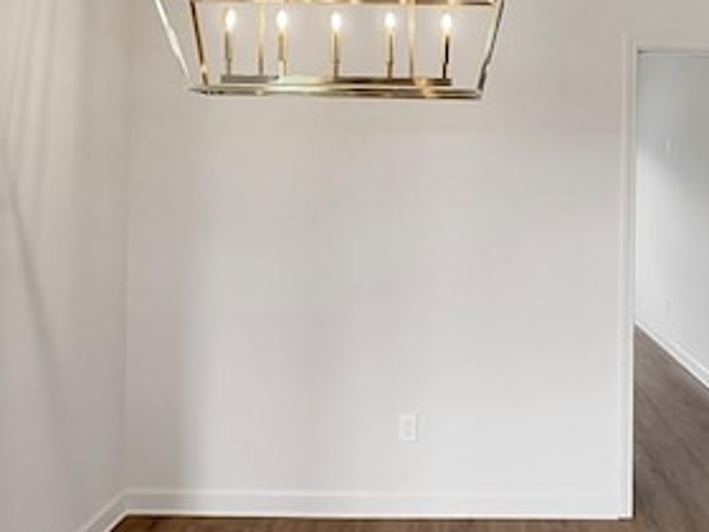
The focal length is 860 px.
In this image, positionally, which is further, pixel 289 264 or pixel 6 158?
pixel 289 264

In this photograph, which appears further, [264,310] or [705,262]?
[705,262]

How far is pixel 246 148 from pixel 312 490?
1.52m

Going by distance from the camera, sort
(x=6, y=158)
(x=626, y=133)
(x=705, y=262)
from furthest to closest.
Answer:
(x=705, y=262) > (x=626, y=133) > (x=6, y=158)

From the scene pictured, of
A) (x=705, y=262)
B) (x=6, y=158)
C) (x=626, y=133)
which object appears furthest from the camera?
(x=705, y=262)

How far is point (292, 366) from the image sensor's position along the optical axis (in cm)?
384

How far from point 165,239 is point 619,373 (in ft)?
6.76

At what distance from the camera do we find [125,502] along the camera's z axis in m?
3.97

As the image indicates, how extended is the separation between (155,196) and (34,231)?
0.82 metres

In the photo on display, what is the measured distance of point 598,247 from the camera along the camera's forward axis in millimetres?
3613

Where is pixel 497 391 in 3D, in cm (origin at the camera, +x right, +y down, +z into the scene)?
(63, 55, 372)

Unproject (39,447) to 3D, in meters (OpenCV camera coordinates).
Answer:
(-1.08, 0.63, 3.21)

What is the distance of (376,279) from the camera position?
3.77 metres

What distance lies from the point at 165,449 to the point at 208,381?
14.1 inches

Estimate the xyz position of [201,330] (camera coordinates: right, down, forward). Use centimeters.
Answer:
(-65, 28, 390)

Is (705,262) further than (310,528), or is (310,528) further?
(705,262)

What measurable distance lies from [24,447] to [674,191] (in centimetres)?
546

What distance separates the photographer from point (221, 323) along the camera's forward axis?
3881 millimetres

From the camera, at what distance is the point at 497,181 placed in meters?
3.66

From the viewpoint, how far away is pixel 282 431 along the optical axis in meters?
3.87

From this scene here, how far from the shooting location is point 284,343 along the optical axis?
384 cm

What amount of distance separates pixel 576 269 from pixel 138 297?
192 cm

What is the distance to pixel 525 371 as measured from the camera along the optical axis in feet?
12.1
